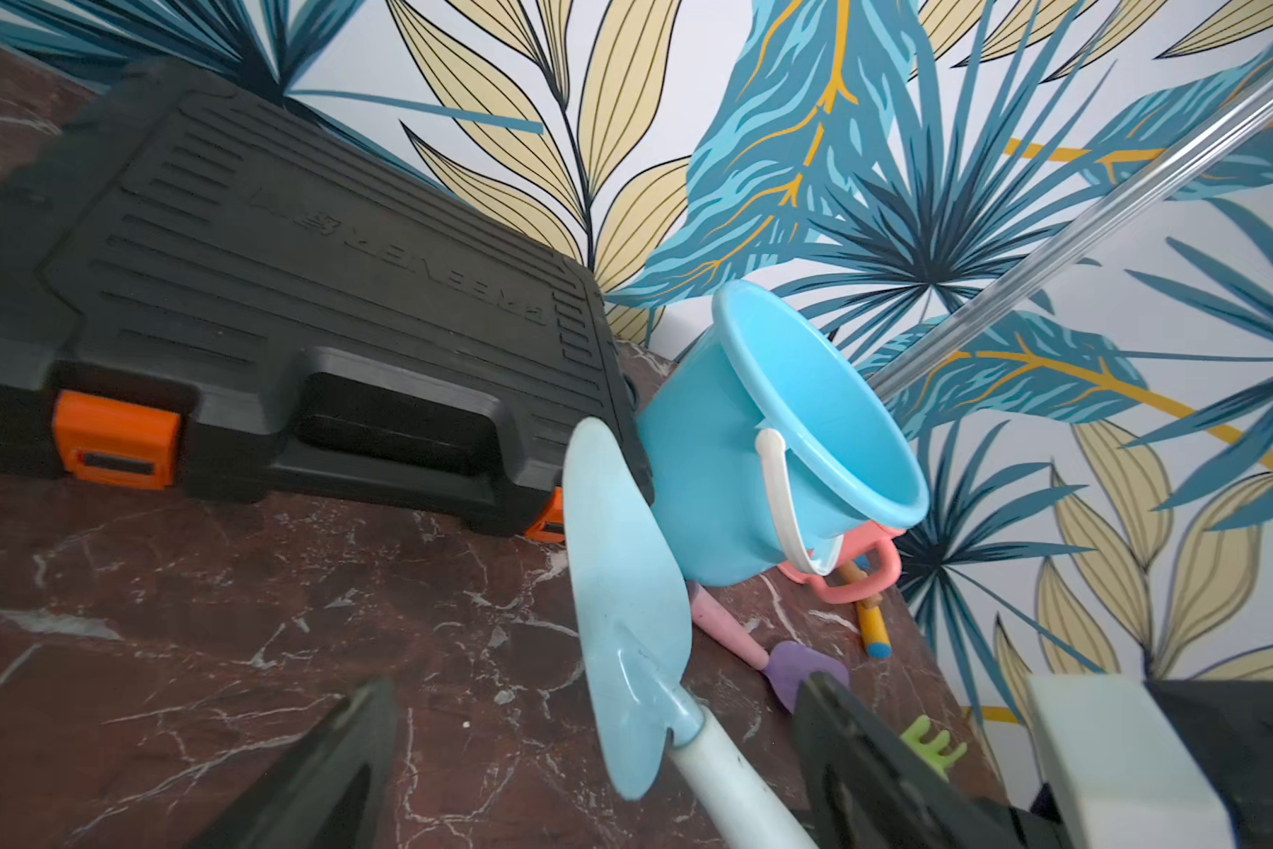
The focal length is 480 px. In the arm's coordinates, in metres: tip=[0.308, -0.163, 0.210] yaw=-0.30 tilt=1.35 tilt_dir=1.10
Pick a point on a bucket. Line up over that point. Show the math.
Bucket: at (782, 461)
Where the gripper would land: (317, 839)
Gap right in the picture ≈ 0.154 m
Gap up in the picture ≈ 0.158 m
Picture right, in the arm's axes = (cos(yaw), sin(yaw)) = (cos(-0.30), sin(-0.30)) = (0.955, -0.296)
Picture up, in the arm's axes = (-sin(yaw), cos(yaw)) = (0.296, 0.955)
Move = gap right × picture right + gap up × picture up = 0.154 × (0.955, -0.296) + 0.158 × (0.296, 0.955) = (0.194, 0.105) m
Goal = tip + move = (0.308, -0.163) + (0.194, 0.105) = (0.502, -0.058) m
Distance to move = √(0.194² + 0.105²) = 0.221 m
Lined up to begin with (within 0.02 m)? 0.221 ≥ 0.02, so no
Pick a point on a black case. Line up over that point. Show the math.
Black case: at (211, 269)
Where the gripper would land: (317, 839)
Gap right in the picture ≈ -0.151 m
Gap up in the picture ≈ 0.190 m
Picture right, in the arm's axes = (cos(yaw), sin(yaw)) = (cos(-0.30), sin(-0.30)) = (0.955, -0.296)
Picture up, in the arm's axes = (-sin(yaw), cos(yaw)) = (0.296, 0.955)
Move = gap right × picture right + gap up × picture up = -0.151 × (0.955, -0.296) + 0.190 × (0.296, 0.955) = (-0.088, 0.226) m
Goal = tip + move = (0.308, -0.163) + (-0.088, 0.226) = (0.220, 0.063) m
Distance to move = √((-0.088)² + 0.226²) = 0.243 m
Lined up to begin with (within 0.02 m)? 0.243 ≥ 0.02, so no
